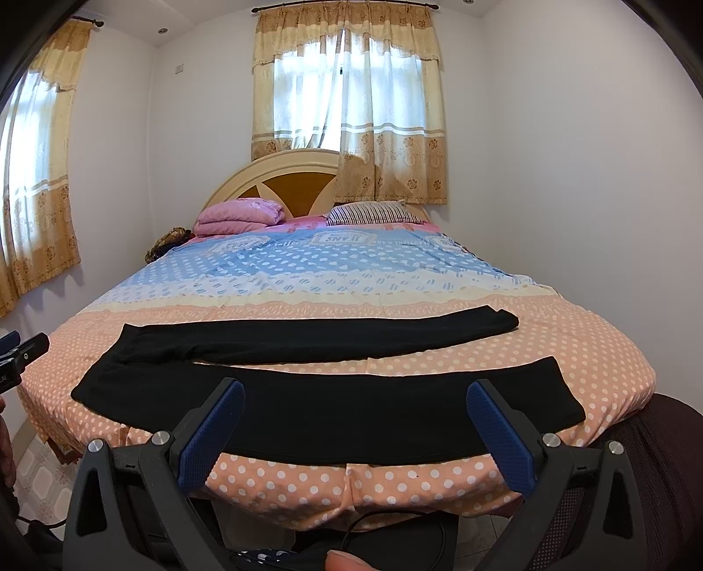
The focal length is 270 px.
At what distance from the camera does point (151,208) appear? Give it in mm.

1896

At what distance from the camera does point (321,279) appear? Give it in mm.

783

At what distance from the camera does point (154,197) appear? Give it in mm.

1859

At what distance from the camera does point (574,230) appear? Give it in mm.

1095

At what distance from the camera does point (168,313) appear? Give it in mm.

608

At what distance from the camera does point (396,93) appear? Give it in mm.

1593

